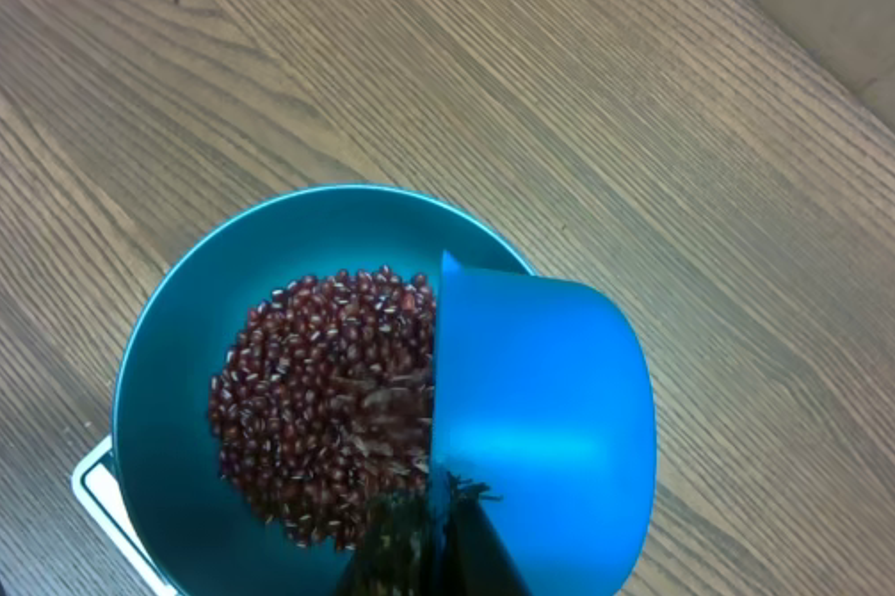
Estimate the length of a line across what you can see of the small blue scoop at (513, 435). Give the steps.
Actual size ≈ 4.1 cm
Edges: (433, 433), (655, 441)
Apparent size = √((655 - 433)² + (441 - 433)²) = 222 px
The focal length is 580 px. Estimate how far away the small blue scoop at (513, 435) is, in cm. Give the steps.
Distance = focal length · actual size / apparent size = 580 · 4.1 / 222 = 10.7 cm
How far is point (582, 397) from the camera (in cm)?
10.3
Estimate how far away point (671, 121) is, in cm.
34.6
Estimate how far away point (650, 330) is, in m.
0.324
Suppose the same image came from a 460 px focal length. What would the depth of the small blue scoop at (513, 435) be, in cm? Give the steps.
Distance = focal length · actual size / apparent size = 460 · 4.1 / 222 = 8.5 cm
